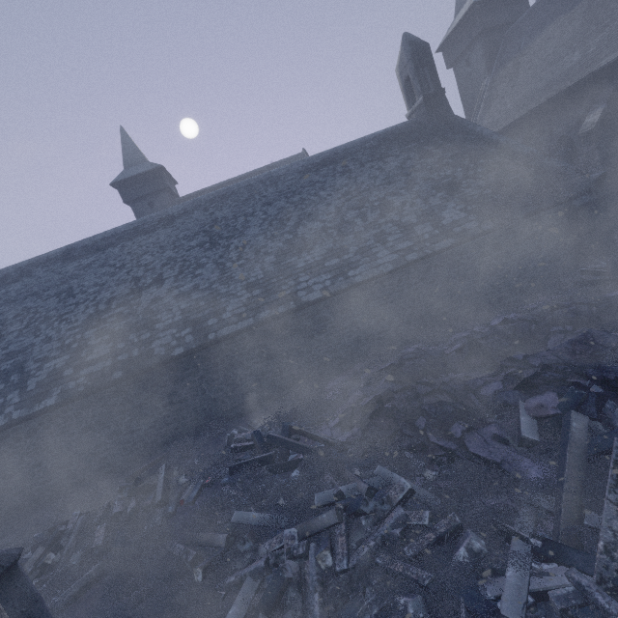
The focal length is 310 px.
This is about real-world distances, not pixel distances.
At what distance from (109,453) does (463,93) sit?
31.0 metres

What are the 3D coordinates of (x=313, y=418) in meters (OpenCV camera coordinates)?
(0.12, 3.01, 8.48)

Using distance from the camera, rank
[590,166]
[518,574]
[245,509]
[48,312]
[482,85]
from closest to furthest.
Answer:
[518,574]
[245,509]
[590,166]
[48,312]
[482,85]

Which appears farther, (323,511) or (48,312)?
(48,312)

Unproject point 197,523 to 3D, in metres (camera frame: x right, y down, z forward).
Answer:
(-2.24, 4.31, 6.20)

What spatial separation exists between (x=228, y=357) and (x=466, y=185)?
11.5 meters

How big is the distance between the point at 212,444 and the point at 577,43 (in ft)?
76.4

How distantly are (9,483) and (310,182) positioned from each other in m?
15.9

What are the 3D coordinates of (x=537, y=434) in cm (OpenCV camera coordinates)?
(348, 190, 470)

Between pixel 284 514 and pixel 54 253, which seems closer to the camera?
pixel 284 514

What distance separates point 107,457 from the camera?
1021 centimetres

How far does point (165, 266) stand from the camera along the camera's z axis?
511 inches

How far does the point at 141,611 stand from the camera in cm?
473

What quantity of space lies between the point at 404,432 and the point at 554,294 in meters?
8.26

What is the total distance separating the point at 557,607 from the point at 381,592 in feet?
5.82

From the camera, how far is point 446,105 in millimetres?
15977

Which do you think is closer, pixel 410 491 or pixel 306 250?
pixel 410 491

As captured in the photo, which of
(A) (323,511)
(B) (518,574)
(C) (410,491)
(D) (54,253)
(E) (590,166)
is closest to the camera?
(B) (518,574)

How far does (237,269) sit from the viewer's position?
39.1 feet

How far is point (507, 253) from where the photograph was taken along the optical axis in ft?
37.2

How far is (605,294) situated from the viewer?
863 cm

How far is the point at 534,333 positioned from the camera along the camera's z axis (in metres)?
7.54

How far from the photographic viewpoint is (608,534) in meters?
3.30
